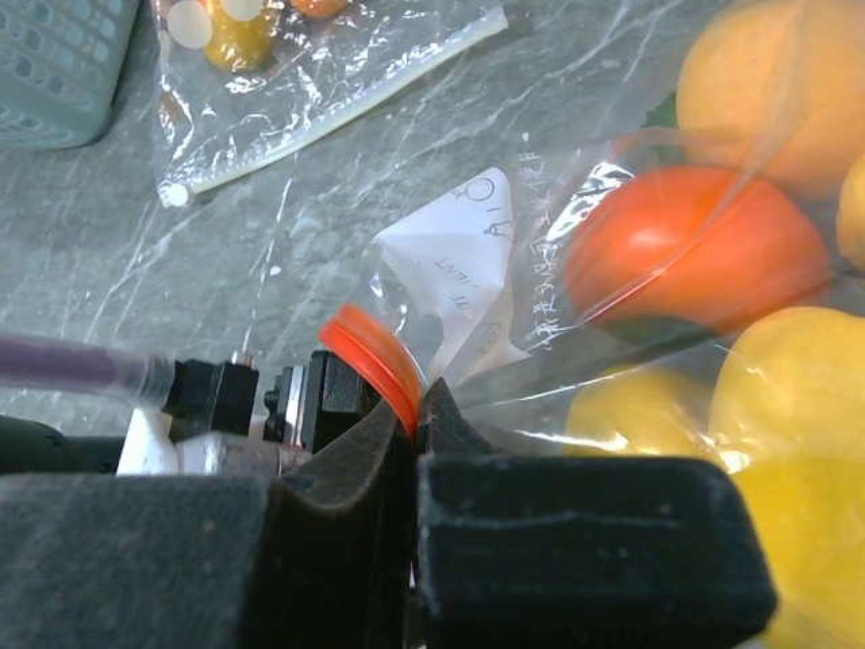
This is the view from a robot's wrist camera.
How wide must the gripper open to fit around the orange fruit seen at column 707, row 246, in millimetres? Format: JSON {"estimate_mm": 55}
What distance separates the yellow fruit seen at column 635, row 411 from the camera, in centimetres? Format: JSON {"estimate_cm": 18.5}
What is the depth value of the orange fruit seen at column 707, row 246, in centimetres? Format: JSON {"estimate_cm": 17.9}
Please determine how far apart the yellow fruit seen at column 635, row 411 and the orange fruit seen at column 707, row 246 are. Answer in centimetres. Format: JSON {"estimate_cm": 6.1}
